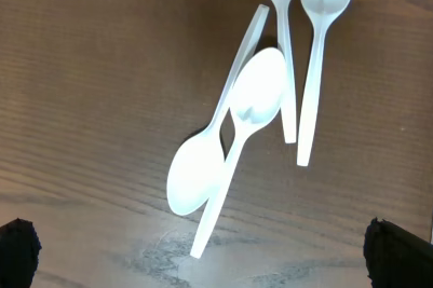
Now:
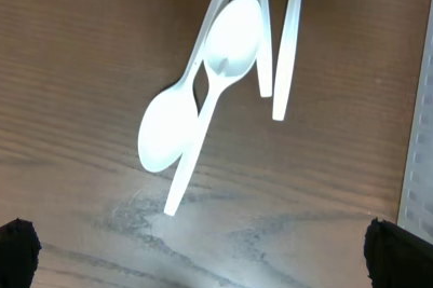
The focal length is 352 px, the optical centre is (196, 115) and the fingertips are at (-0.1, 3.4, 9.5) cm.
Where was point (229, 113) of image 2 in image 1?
[254, 157]
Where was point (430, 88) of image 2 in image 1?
out of view
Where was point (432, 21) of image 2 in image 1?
out of view
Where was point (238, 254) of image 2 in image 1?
out of view
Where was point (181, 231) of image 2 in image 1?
[207, 274]
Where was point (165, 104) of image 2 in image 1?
[194, 148]
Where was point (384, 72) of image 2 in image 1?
[408, 120]
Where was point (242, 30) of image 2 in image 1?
[267, 80]
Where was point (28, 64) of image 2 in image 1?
[67, 110]
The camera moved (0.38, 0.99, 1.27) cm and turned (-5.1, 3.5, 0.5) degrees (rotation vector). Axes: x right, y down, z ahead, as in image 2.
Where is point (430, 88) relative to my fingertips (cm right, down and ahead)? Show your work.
In image 1: out of view, so can't triangulate
Estimated depth ≈ 23.1 cm
Right of the camera = (x − centre x) × depth / focal length = (430 − 196) × 23.1 / 352 = 15.4 cm
Down from the camera = (y − centre y) × depth / focal length = (88 − 115) × 23.1 / 352 = -1.8 cm
Offset = (right, down, depth) − fingertips = (15.4, -1.8, 23.1) − (-0.1, 3.4, 9.5) = (15.5, -5.2, 13.6) cm
Between the fingers? no
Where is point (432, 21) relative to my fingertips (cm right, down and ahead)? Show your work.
In image 1: out of view, so can't triangulate
Estimated depth ≈ 23.8 cm
Right of the camera ≈ 16.1 cm
Down from the camera ≈ -6.5 cm
Offset = (right, down, depth) − fingertips = (16.1, -6.5, 23.8) − (-0.1, 3.4, 9.5) = (16.2, -9.9, 14.3) cm
Between the fingers? no
